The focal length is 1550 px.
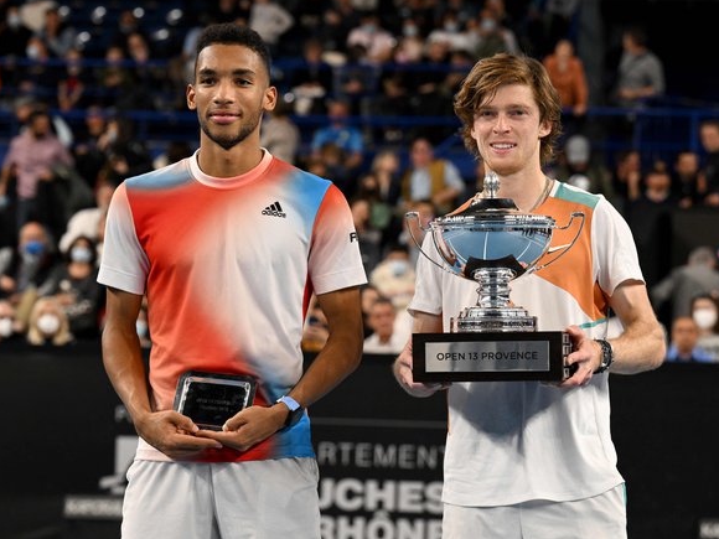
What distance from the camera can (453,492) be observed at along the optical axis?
4347 mm

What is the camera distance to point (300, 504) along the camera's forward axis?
436cm

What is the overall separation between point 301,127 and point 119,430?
10.2 m

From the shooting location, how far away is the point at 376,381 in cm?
787

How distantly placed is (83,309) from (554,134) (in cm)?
714

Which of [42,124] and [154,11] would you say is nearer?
[42,124]

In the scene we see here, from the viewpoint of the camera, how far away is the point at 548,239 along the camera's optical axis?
4.14 m

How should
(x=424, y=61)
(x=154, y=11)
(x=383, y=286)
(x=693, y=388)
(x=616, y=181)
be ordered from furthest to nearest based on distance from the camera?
(x=154, y=11), (x=424, y=61), (x=616, y=181), (x=383, y=286), (x=693, y=388)

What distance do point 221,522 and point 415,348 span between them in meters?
0.75

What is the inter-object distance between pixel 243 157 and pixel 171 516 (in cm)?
103

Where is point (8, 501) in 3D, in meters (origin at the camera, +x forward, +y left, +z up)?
(8.06, 1.83, -1.21)

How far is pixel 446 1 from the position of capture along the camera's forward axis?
60.9ft

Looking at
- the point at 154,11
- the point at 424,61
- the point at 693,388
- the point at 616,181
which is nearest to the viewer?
the point at 693,388

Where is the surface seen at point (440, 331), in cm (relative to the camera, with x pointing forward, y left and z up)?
(458, -24, -18)

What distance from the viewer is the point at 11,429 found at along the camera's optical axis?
8.07 m

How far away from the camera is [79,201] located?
13754 millimetres

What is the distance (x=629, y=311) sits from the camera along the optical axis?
4336mm

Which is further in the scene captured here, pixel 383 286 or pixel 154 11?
pixel 154 11

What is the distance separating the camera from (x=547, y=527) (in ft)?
13.9

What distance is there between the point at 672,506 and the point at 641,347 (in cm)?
375

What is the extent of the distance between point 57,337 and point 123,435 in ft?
8.21

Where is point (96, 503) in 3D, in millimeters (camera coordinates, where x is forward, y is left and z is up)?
(8046, 1367, -1216)

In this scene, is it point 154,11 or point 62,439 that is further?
point 154,11
